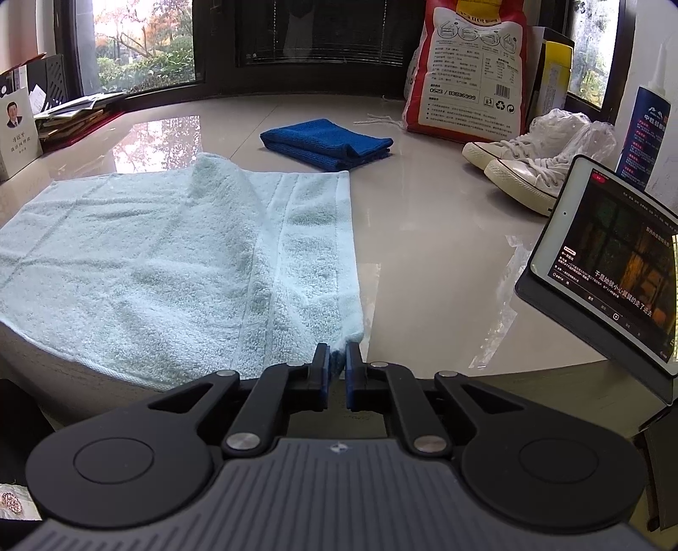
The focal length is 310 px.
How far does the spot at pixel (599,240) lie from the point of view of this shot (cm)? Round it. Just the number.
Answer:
21
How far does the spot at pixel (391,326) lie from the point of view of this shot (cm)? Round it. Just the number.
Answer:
21
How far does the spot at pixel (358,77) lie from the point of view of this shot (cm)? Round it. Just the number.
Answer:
80
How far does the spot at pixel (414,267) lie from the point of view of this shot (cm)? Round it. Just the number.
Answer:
25
